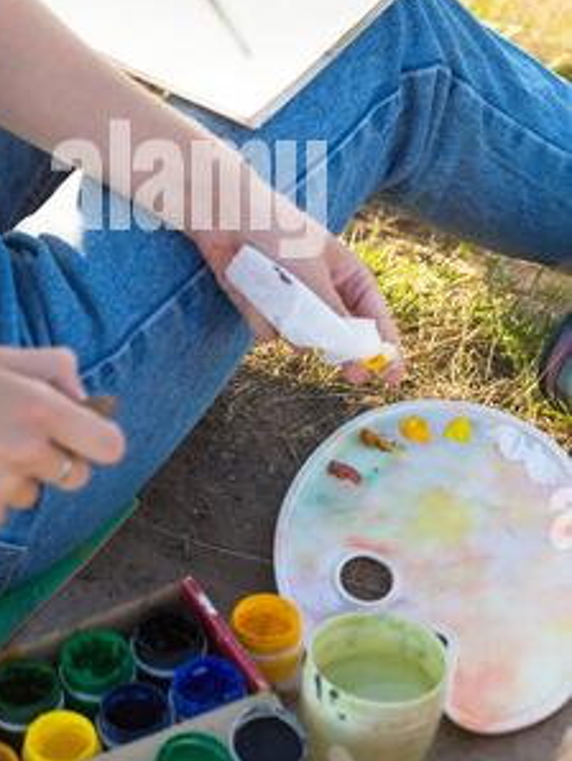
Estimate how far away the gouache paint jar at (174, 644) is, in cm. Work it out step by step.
Opposite edges: (137, 669), (199, 623)
Real size: about 5.5 cm
Size in the image = sqrt((199 - 137)^2 + (669 - 623)^2) = 77 px
Focal length: about 1840 px
Depth = focal length * real size / size in the image = 1840 * 5.5 / 77 = 131.4 cm
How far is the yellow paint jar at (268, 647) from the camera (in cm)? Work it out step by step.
Opposite edges: (237, 601), (295, 687)
Real size: about 7.5 cm
Size in the image = sqrt((295 - 237)^2 + (687 - 601)^2) = 104 px
Depth = focal length * real size / size in the image = 1840 * 7.5 / 104 = 132.7 cm
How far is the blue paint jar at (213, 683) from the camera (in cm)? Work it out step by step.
Opposite edges: (169, 701), (242, 673)
Real size: about 5.3 cm
Size in the image = sqrt((242 - 169)^2 + (701 - 673)^2) = 78 px
Depth = focal length * real size / size in the image = 1840 * 5.3 / 78 = 125.0 cm
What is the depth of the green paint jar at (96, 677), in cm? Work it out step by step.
Opposite edges: (94, 629), (94, 715)
Real size: about 5.9 cm
Size in the image = 715 - 629 = 86 px
Depth = focal length * real size / size in the image = 1840 * 5.9 / 86 = 126.2 cm
